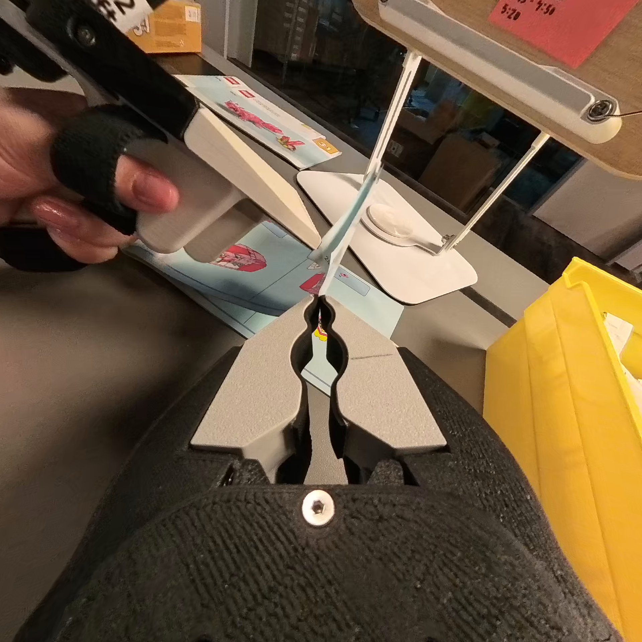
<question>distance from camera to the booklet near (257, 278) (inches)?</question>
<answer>8.4 inches</answer>
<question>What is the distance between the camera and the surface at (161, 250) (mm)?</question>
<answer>117 millimetres</answer>
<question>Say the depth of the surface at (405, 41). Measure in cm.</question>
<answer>23.5 centimetres</answer>
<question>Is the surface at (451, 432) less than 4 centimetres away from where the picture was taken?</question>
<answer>No</answer>
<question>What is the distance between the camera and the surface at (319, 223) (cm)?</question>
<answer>29.3 centimetres</answer>
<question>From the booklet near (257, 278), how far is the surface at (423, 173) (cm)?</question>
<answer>274.5 centimetres</answer>
